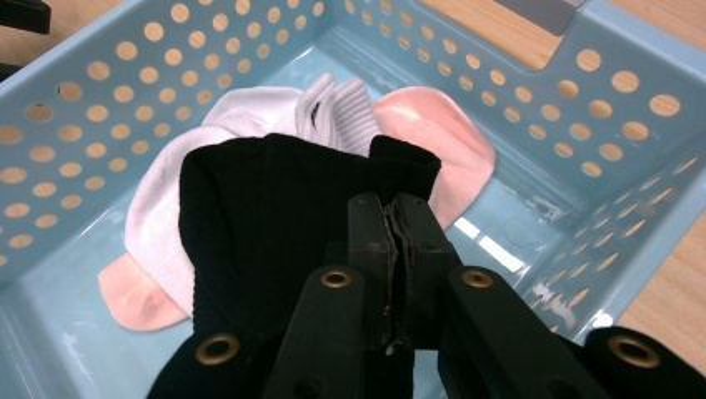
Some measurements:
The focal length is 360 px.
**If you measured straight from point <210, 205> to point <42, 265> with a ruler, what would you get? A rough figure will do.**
Roughly 12 centimetres

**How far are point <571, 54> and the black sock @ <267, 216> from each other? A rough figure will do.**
Roughly 14 centimetres

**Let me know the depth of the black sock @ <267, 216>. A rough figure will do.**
Roughly 16 centimetres

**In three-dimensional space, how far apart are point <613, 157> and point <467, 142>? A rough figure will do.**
Roughly 7 centimetres

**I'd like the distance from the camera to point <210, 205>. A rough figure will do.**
Roughly 17 centimetres

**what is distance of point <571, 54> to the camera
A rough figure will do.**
Roughly 14 centimetres

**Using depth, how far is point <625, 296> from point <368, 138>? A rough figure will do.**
Roughly 12 centimetres

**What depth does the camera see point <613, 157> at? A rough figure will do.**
Roughly 15 centimetres

